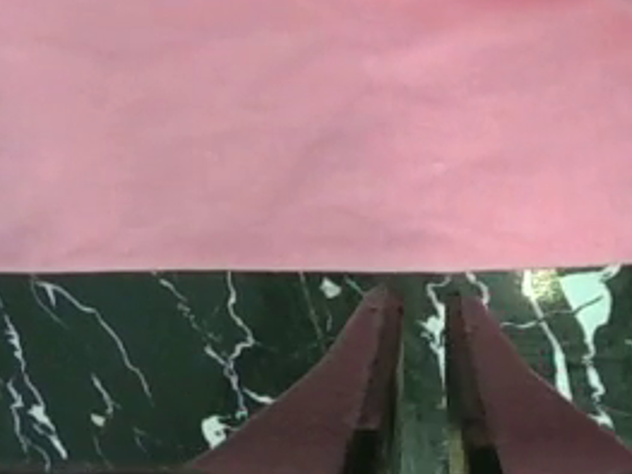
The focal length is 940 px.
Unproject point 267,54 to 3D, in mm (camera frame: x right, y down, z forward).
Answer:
(-13, -50, 256)

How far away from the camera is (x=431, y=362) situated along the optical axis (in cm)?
28.9

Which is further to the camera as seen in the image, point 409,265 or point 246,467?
point 409,265

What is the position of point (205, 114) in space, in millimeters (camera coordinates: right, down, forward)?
(-31, -36, 277)

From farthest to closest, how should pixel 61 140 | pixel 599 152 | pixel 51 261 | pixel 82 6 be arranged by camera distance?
1. pixel 51 261
2. pixel 61 140
3. pixel 82 6
4. pixel 599 152

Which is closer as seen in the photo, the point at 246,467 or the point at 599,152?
the point at 246,467

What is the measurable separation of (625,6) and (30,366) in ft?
0.914

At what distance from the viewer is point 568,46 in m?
0.213

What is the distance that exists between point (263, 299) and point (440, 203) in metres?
0.080

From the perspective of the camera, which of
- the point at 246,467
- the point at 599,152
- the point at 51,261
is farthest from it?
the point at 51,261

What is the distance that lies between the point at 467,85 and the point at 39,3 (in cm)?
13.4

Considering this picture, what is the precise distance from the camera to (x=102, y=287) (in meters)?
0.342

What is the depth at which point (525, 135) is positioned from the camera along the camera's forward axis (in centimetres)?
23.1

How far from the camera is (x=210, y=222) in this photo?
11.69 inches

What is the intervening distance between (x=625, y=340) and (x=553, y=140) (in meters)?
0.065

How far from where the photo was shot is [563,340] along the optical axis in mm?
263

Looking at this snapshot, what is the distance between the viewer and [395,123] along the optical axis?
0.813 ft

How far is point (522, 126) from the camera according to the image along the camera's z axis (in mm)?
230

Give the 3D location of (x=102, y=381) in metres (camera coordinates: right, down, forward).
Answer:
(-0.079, 0.054, 0.368)

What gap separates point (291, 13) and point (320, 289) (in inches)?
3.53

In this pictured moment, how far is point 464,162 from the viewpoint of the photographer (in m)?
0.243

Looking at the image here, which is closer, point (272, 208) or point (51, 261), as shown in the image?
point (272, 208)
